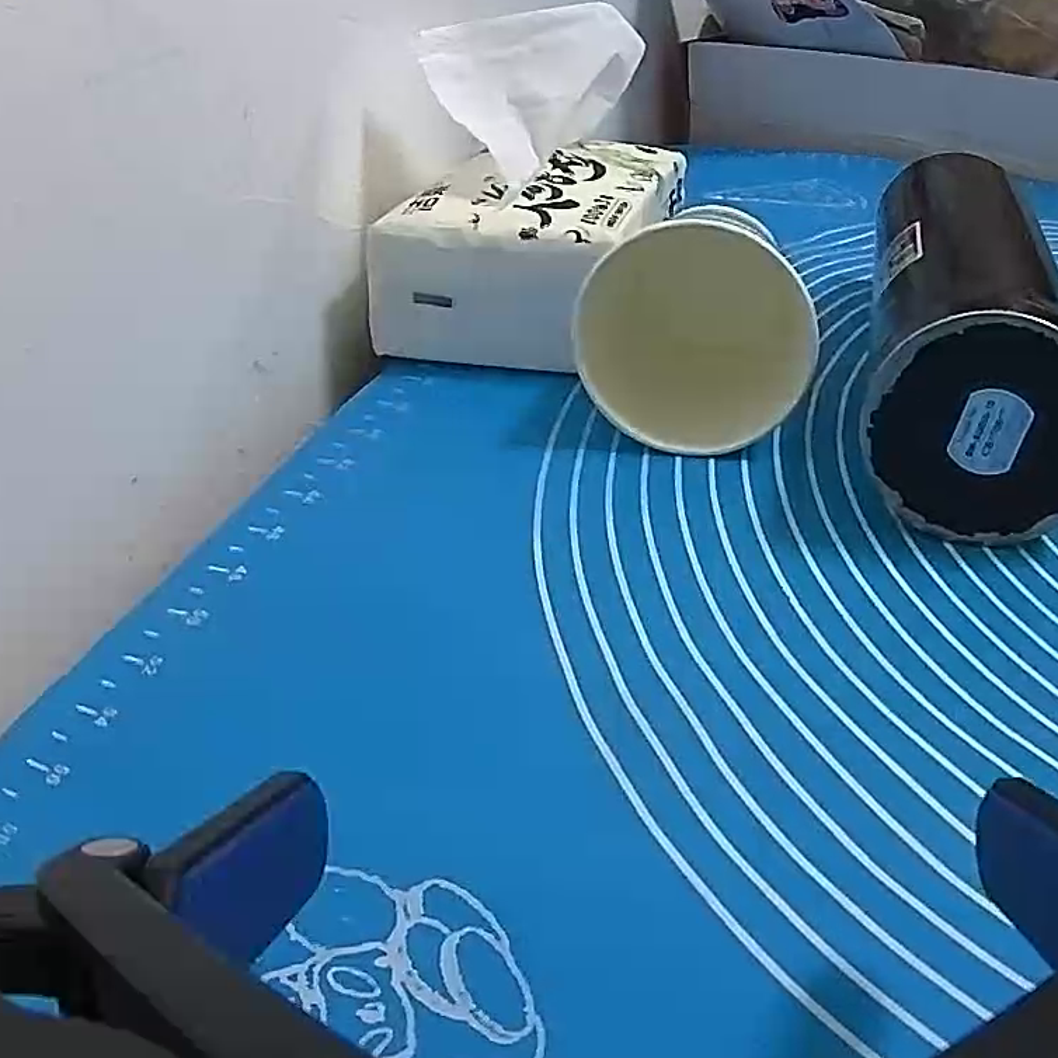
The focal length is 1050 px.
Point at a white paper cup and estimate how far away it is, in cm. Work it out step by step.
Location: (696, 327)
Edges: (591, 398), (799, 275)
Size in pixels = √((799 - 591)² + (398 - 275)²) = 242 px
Physical size ≈ 7.1 cm
Distance = focal length × physical size / size in pixels = 1050 × 7.1 / 242 = 30.8 cm
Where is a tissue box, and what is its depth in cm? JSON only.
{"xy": [479, 270], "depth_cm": 34.0}
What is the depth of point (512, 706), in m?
0.226
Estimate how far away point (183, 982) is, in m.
0.070
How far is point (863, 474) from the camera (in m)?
0.306
